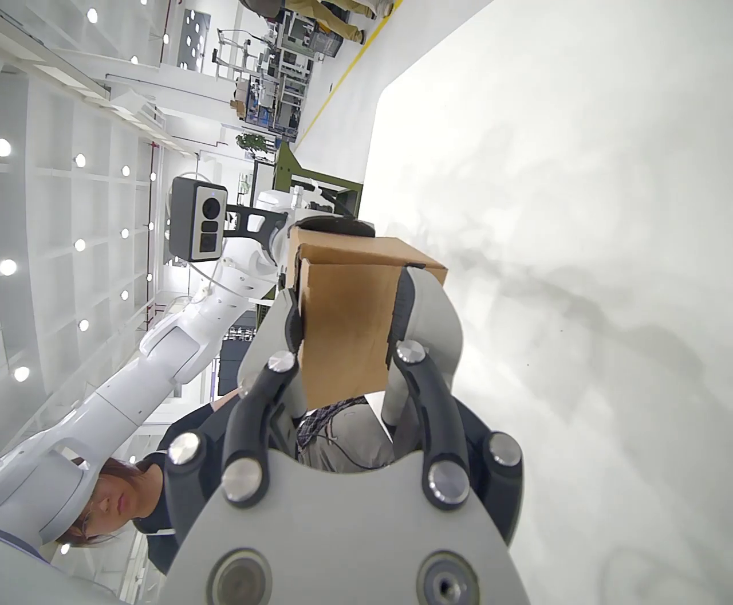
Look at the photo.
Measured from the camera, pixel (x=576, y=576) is 0.171 m away.
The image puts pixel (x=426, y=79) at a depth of 0.412 m.
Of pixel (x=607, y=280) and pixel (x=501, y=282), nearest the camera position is pixel (x=607, y=280).
